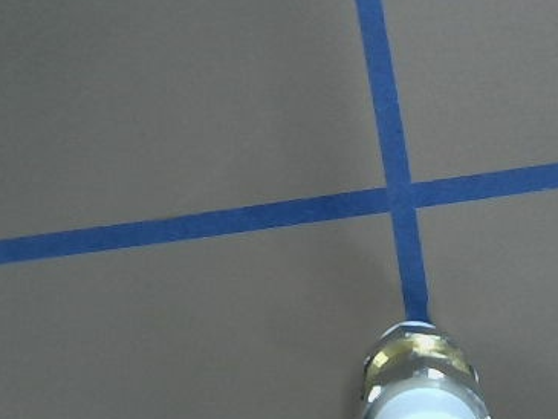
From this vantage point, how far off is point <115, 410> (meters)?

0.300

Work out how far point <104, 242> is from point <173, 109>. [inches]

2.4

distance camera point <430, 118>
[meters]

0.268

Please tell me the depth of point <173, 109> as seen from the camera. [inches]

11.1

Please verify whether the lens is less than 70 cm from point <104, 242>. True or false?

True.

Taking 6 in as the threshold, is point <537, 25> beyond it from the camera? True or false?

True.

